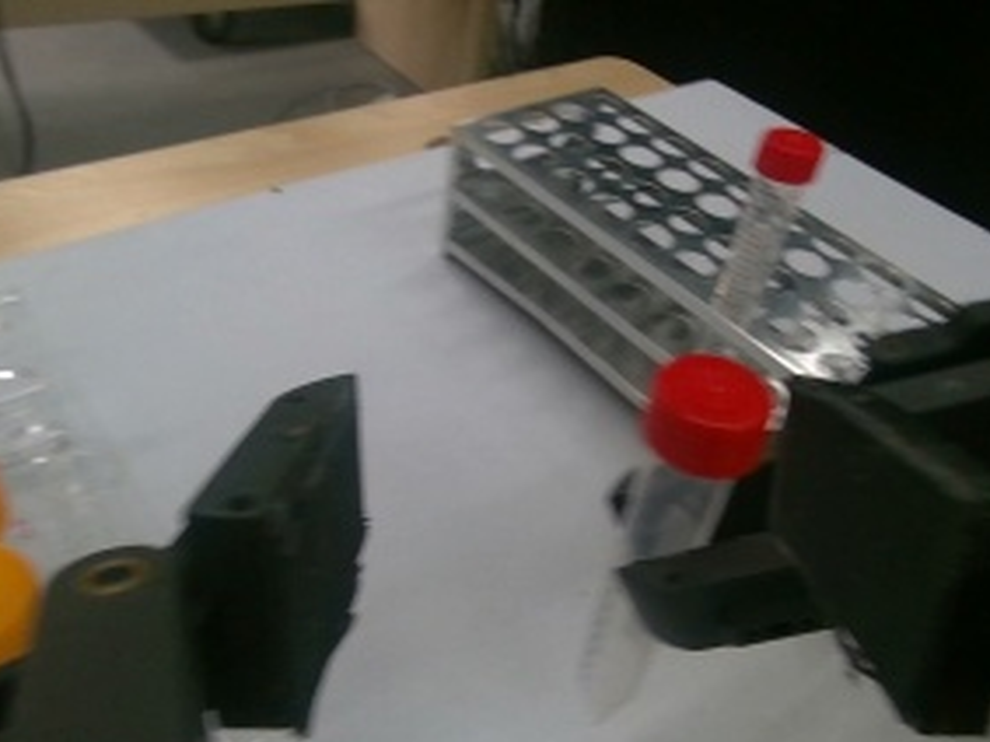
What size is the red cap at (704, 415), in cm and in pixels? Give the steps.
Actual size ≈ 1.9 cm
Endpoints: (650, 405), (764, 427)
Size in pixels = sqrt((764 - 650)^2 + (427 - 405)^2) = 116 px
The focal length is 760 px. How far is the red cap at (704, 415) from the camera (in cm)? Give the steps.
Depth = focal length * actual size / size in pixels = 760 * 1.9 / 116 = 12.4 cm
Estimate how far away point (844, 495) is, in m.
0.088
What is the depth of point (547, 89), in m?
0.610
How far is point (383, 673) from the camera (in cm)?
24.3
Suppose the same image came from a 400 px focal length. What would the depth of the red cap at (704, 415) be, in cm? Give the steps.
Depth = focal length * actual size / size in pixels = 400 * 1.9 / 116 = 6.6 cm
